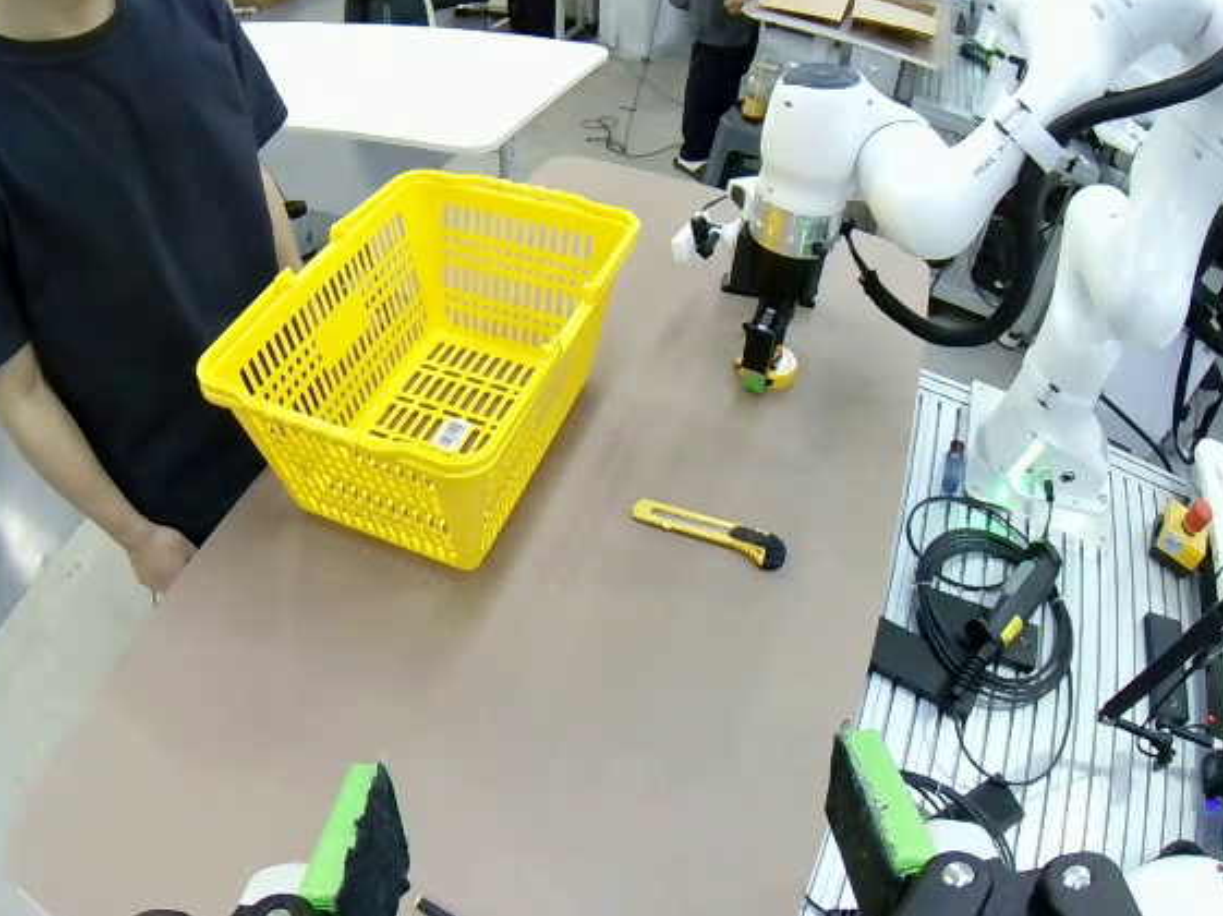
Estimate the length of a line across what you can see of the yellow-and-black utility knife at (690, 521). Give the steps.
Actual size ~ 14.1 cm
Endpoints: (639, 502), (784, 557)
Size in pixels = sqrt((784 - 639)**2 + (557 - 502)**2) = 155 px
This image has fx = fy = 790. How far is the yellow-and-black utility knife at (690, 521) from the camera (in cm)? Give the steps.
Depth = focal length * actual size / size in pixels = 790 * 14.1 / 155 = 71.9 cm
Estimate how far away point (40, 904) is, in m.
0.481
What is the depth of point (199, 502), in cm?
87.0
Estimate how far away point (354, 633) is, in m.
0.642
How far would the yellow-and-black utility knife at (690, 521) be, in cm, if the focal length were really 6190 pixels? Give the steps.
Depth = focal length * actual size / size in pixels = 6190 * 14.1 / 155 = 563.1 cm
